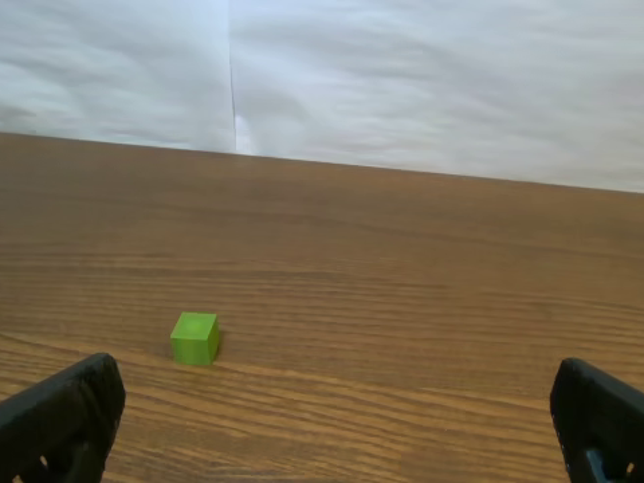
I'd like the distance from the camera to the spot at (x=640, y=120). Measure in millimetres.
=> Depth: 544 millimeters.
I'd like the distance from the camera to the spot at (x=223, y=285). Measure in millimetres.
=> Depth: 400 millimeters.
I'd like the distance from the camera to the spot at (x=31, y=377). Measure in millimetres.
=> Depth: 304 millimeters.
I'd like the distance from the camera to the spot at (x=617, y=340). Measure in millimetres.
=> Depth: 353 millimeters.
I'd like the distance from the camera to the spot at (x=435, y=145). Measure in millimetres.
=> Depth: 603 millimeters.
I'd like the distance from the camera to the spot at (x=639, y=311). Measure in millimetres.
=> Depth: 385 millimeters.
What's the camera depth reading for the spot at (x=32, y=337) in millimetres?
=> 337 millimeters, roughly.
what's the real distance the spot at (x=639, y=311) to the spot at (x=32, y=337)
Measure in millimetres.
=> I'd say 511 millimeters.
